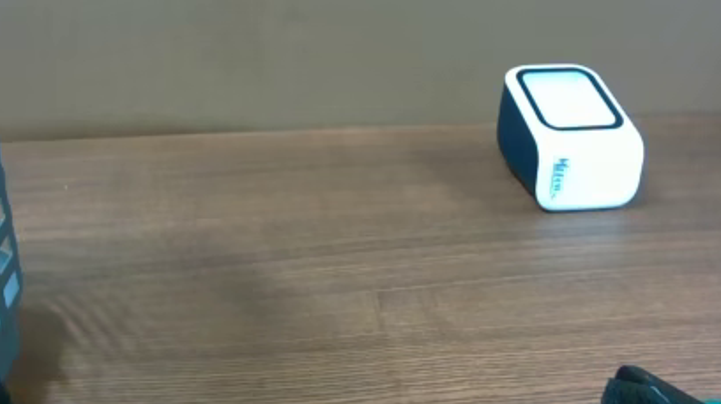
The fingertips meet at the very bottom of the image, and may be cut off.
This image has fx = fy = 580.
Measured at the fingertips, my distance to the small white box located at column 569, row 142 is 16.4 inches.
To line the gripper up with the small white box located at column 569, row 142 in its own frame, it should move 7.9 inches right and 3.4 inches down.
